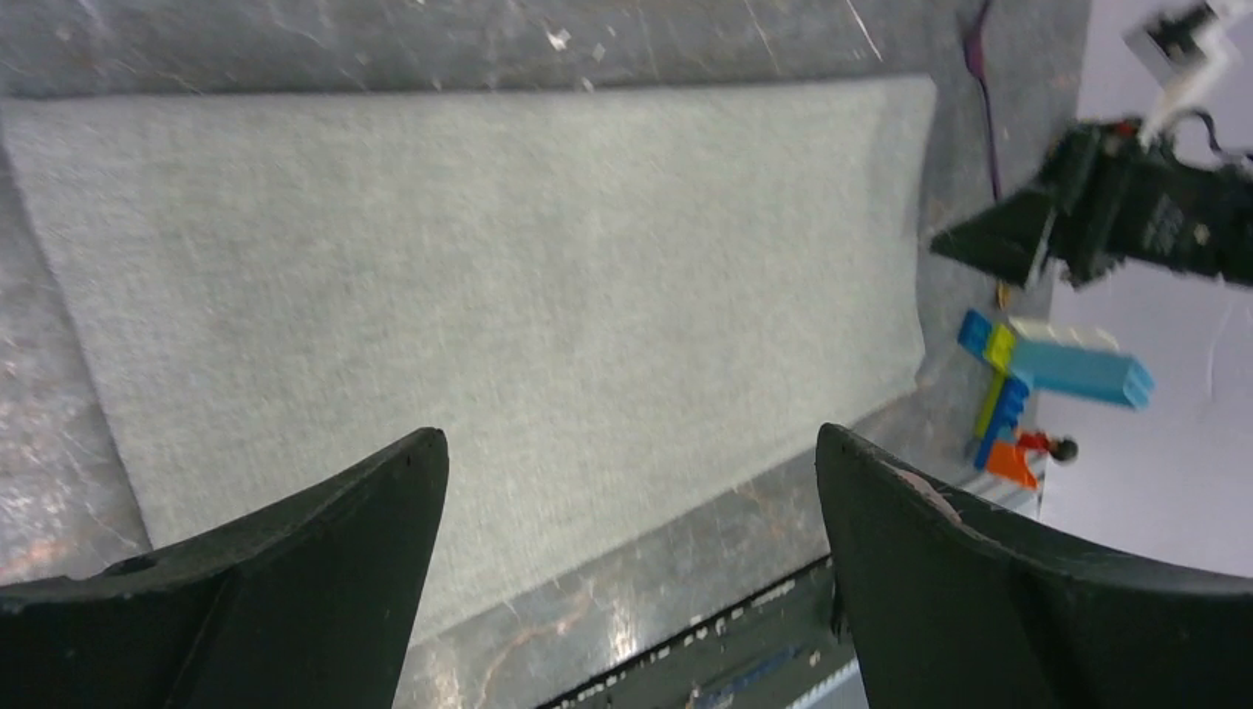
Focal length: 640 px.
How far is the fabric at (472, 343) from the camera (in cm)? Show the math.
True size: about 24.7 cm
Opposite edges: (466, 95), (479, 610)
Size in the image = sqrt((479 - 466)^2 + (610 - 95)^2) = 515 px
Distance from the camera = focal length * true size / size in the image = 640 * 24.7 / 515 = 30.7 cm
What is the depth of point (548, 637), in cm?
35.6
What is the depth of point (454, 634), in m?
0.319
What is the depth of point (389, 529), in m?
0.112
